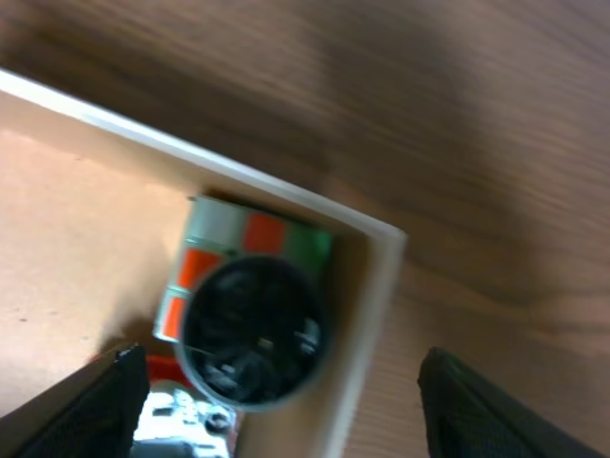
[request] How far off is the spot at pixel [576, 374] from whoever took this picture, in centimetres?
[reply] 27.7 centimetres
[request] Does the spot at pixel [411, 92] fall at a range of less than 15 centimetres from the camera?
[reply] No
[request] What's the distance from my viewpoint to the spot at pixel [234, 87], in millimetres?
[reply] 217 millimetres
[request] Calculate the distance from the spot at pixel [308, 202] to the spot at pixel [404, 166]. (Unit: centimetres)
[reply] 13.8 centimetres
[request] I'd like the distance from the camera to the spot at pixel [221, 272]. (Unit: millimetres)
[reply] 134 millimetres
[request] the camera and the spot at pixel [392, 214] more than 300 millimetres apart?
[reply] No
